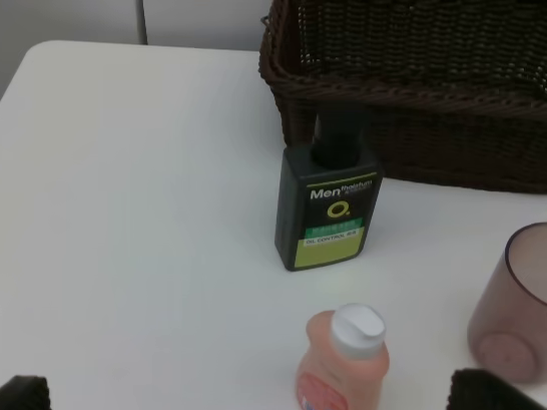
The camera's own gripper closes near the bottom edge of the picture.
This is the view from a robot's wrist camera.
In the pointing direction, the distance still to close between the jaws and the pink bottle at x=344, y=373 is two hundred twelve millimetres.
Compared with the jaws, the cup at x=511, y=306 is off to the right.
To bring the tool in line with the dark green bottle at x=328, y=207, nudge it right.
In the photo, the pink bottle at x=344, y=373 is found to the right of the gripper.
